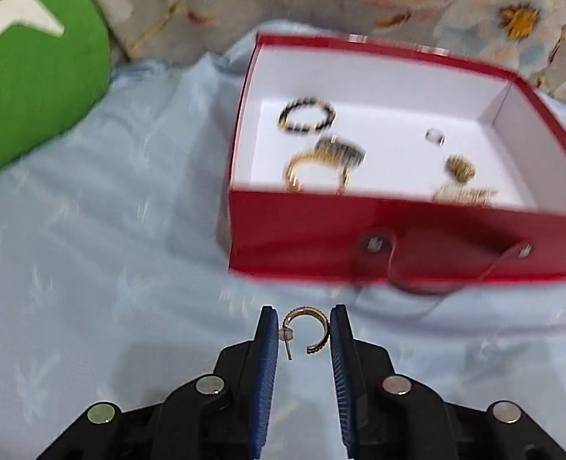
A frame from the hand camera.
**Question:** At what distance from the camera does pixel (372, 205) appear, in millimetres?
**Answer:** 205

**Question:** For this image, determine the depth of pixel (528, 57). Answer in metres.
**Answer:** 0.433

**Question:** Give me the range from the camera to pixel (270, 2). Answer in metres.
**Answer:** 0.411

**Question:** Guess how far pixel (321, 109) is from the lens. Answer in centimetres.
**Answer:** 40.8

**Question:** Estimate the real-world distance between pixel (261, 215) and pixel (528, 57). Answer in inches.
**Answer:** 20.8

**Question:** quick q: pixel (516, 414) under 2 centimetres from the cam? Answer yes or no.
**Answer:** no

